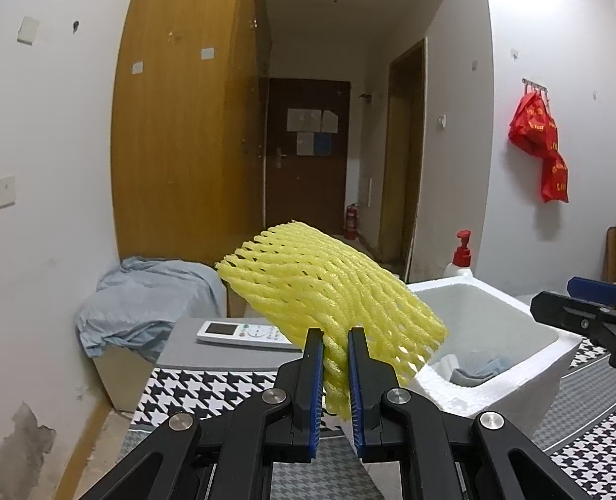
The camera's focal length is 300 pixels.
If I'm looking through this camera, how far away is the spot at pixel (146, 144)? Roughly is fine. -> 1224 mm.
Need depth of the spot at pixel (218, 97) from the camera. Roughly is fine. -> 1196 mm.
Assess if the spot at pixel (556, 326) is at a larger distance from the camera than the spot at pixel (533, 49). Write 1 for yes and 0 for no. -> 0
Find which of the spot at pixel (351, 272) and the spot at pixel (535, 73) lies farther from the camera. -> The spot at pixel (535, 73).
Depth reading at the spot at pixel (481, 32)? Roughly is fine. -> 1129 mm.
